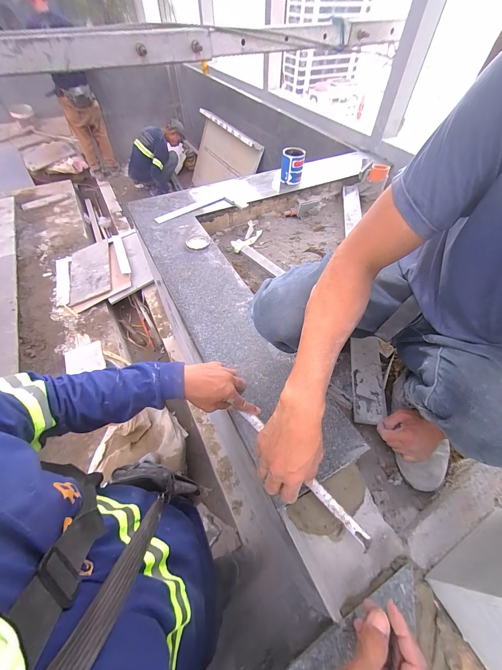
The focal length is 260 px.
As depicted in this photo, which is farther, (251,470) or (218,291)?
(251,470)

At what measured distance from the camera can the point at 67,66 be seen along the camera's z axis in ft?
2.87

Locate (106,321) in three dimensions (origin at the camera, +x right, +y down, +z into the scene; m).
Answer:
(-1.107, -0.101, 2.013)

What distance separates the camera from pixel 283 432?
36.5cm

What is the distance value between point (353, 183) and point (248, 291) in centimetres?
99.7

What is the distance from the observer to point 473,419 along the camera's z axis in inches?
11.81

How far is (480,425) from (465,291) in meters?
0.19

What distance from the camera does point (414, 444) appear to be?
21.57 inches

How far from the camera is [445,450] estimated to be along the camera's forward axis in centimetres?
59.5

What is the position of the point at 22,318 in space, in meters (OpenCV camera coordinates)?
(-1.740, -0.123, 2.003)

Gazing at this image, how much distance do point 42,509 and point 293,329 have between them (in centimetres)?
36.2

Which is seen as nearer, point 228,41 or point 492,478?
point 492,478

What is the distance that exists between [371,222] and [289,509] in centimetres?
51.4

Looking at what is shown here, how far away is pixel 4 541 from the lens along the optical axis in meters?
0.19

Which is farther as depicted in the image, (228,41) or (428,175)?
(228,41)

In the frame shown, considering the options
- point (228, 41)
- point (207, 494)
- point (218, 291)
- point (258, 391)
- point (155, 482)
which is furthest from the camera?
point (207, 494)

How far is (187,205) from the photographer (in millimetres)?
1135

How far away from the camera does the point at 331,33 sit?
3.758 ft

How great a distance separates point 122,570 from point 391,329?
1.649 feet

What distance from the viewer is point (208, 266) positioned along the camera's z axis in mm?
895

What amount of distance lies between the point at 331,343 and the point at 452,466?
517mm

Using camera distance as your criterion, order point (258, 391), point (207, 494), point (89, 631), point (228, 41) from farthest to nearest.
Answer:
point (207, 494)
point (228, 41)
point (258, 391)
point (89, 631)

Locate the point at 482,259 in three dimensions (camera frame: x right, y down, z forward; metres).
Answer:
(0.296, -0.096, 0.335)
